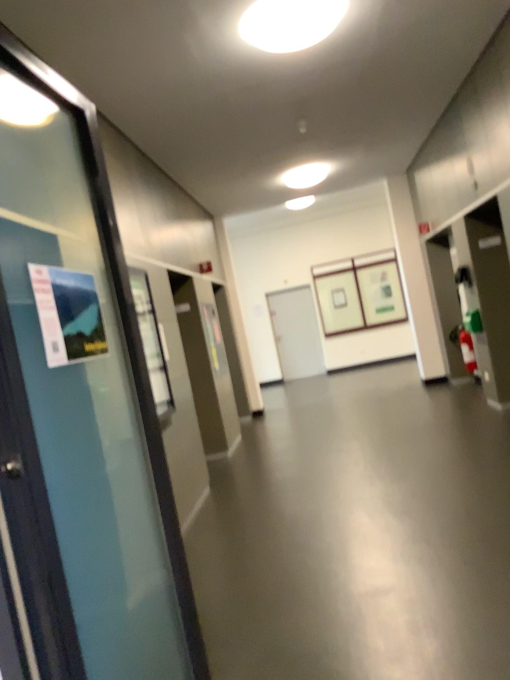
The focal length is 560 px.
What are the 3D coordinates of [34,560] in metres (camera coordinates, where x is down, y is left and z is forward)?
(0.52, 0.52, 1.31)

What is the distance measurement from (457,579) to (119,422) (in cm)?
185

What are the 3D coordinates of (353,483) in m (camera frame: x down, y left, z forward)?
(1.15, -0.77, 4.43)

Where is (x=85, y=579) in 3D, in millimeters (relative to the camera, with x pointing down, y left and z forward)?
(659, 468, 1534)

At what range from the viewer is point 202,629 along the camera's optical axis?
2.71 m

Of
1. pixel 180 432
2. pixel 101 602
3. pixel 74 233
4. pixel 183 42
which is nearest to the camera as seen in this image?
pixel 101 602

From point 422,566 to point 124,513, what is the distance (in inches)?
67.1

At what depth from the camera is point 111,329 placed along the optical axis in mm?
2045

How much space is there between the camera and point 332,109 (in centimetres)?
482

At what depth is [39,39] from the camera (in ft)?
9.63

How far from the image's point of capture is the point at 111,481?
1.93m

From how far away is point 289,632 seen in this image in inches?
100.0

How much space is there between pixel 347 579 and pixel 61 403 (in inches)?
78.6

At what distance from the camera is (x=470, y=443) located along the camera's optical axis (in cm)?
484

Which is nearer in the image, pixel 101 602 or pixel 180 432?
pixel 101 602

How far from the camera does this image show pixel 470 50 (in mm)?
4141

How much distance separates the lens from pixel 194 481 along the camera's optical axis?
4602mm

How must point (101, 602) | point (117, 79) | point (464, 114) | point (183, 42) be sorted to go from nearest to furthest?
point (101, 602)
point (183, 42)
point (117, 79)
point (464, 114)

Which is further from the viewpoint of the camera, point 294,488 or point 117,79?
point 294,488

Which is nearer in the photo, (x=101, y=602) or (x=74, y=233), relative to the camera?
(x=101, y=602)

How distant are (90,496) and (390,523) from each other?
241 cm

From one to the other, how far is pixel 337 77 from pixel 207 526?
11.4ft

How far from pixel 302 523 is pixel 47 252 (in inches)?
110
